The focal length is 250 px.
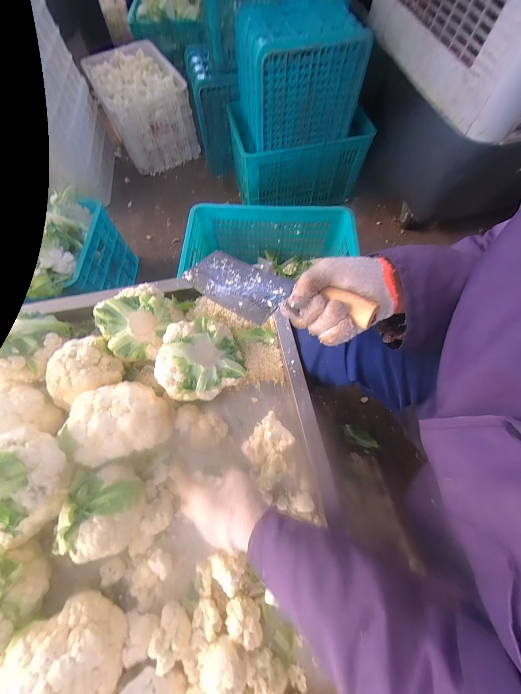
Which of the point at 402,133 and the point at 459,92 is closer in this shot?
the point at 459,92

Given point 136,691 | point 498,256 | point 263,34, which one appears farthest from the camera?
point 263,34

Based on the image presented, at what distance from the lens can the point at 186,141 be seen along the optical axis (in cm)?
112.3

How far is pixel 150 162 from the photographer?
1130 millimetres

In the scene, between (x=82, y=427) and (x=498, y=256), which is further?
(x=82, y=427)

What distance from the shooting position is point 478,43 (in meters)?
0.703

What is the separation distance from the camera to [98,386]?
461 mm

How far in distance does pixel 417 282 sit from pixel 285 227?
2.220 feet

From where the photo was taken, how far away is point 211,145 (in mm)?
1079

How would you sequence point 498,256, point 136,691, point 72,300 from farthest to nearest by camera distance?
point 72,300, point 136,691, point 498,256

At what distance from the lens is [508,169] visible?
2.719 ft

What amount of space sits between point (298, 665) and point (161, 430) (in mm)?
425

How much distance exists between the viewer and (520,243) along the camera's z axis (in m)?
0.209

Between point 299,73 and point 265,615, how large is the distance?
1.226 m

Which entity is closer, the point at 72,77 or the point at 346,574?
the point at 346,574

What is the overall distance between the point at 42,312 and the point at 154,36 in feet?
5.290

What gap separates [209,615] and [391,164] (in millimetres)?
1526

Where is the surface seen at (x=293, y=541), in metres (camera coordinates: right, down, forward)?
(0.041, 0.239, 0.303)

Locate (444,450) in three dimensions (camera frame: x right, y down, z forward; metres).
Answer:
(0.164, 0.092, 0.220)

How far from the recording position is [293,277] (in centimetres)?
90.0

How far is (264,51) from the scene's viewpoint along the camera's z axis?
0.623m

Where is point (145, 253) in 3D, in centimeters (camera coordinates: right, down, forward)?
(-48.4, -39.2, 103.7)

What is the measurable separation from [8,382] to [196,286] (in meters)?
0.436
